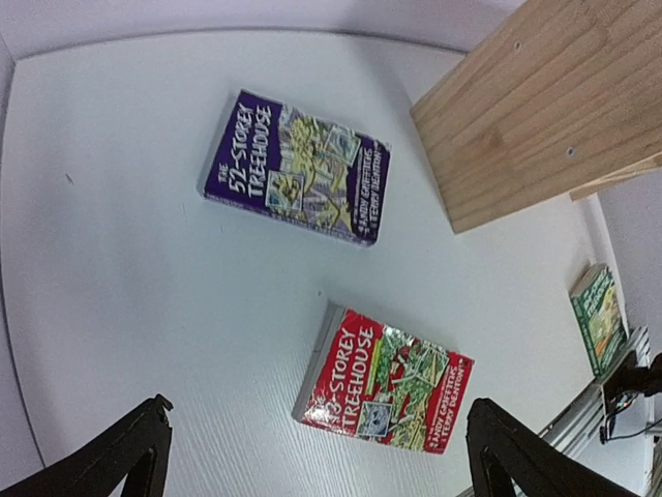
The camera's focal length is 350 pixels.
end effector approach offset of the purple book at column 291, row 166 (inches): 12
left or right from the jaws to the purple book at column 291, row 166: left
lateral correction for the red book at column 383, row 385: right
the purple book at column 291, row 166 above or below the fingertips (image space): above
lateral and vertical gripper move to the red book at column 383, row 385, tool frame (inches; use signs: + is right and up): 3, -8
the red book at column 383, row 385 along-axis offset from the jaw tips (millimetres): 196
